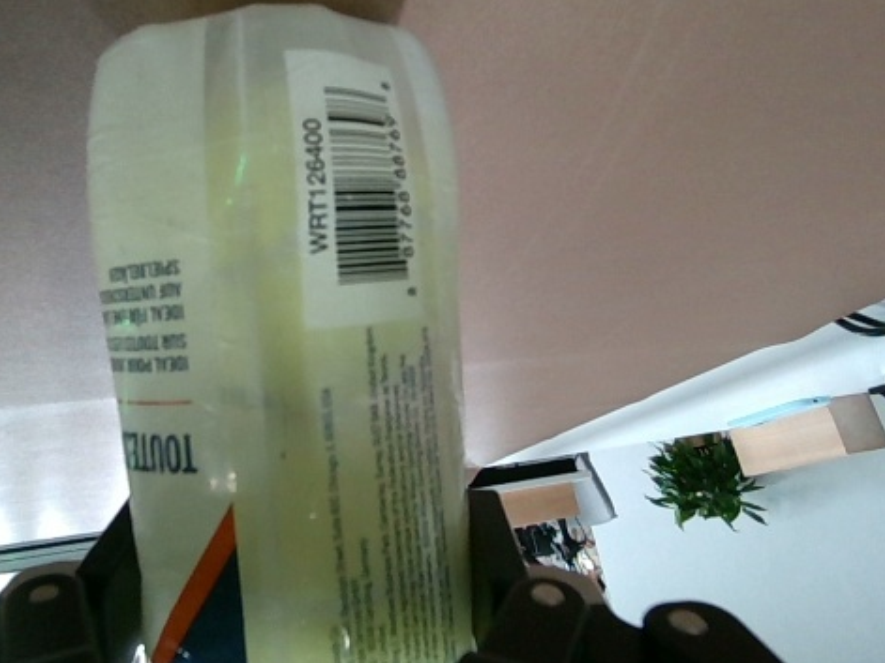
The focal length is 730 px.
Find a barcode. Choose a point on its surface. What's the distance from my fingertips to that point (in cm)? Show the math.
Where the fingertips would meet: at (315, 550), depth ≈ 16.4 cm
Barcode: at (365, 136), depth ≈ 11.8 cm
Ahead = object depth - fingertip depth = 11.8 - 16.4 = -4.6 cm
Right of the fingertips ≈ 1.1 cm
Down from the fingertips ≈ -8.5 cm
Total distance = √(ahead² + right² + down²) = √((-4.6)² + 1.1² + (-8.5)²) = 9.7 cm
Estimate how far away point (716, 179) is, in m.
0.272
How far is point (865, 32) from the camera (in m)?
0.198
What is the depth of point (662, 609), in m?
0.109
